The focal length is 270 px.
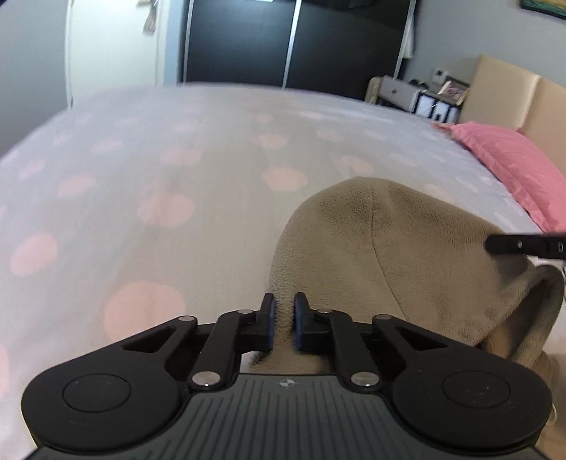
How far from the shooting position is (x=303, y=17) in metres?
1.500

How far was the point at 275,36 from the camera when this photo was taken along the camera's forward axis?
1.577 meters

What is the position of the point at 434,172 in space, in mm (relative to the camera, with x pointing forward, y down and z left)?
(575, -141, -366)

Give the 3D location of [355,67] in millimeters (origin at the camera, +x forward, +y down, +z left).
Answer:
(1787, -1265, -559)

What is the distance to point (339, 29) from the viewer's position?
1582mm

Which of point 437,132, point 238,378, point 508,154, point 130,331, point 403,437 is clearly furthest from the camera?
point 437,132

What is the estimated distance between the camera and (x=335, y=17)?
1512mm

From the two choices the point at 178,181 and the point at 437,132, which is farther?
the point at 437,132

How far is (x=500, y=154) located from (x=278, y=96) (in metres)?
0.836

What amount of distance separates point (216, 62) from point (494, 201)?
188.5cm

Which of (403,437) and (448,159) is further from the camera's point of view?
(448,159)

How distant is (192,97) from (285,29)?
4.379 feet

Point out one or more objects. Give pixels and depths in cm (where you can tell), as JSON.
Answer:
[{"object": "cluttered side table", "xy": [423, 95], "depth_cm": 127.1}, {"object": "pink pillow", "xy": [509, 163], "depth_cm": 67.5}, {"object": "tan fleece garment", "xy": [393, 254]}]

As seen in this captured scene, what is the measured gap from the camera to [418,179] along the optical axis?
1.682ft

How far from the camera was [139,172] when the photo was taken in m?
0.365

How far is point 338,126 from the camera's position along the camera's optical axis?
68.4 cm

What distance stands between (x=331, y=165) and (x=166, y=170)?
0.921ft

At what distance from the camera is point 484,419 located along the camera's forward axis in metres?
0.035
